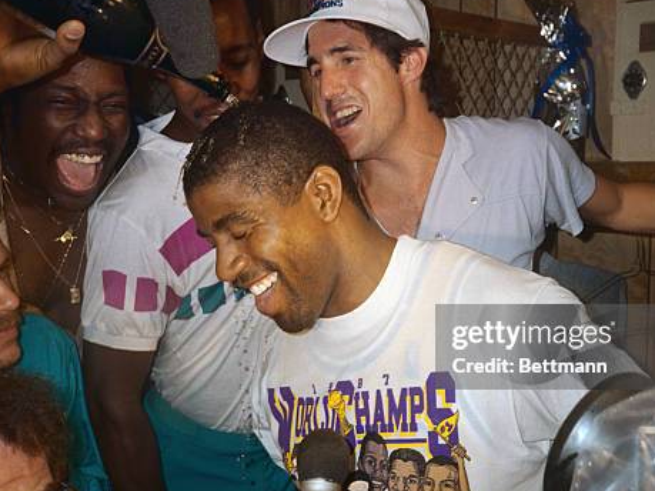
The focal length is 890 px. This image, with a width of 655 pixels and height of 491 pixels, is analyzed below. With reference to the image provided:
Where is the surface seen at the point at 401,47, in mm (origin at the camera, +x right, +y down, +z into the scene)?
(97, -259, 1161)

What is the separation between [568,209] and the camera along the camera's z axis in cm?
120

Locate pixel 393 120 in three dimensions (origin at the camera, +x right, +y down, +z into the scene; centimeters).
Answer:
(9, -16, 116)

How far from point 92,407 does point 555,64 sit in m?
0.76

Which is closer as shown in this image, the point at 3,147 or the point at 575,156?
the point at 3,147

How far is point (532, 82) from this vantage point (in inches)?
48.3

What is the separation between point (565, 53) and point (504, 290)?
36cm

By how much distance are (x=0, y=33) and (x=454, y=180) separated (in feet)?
1.90

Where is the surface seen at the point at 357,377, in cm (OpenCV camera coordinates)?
(4, 17, 111)

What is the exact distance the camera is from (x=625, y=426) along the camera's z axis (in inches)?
33.5

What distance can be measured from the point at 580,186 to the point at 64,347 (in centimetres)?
70

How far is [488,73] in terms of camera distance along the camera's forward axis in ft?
4.04

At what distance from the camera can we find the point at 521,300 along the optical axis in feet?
3.63

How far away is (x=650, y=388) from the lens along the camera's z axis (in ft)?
3.51

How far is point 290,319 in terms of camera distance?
3.62 ft

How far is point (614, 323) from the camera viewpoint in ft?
3.85

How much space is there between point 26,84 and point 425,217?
0.51 m

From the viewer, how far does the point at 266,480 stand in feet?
3.89

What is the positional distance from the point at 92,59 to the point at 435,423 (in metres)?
0.60
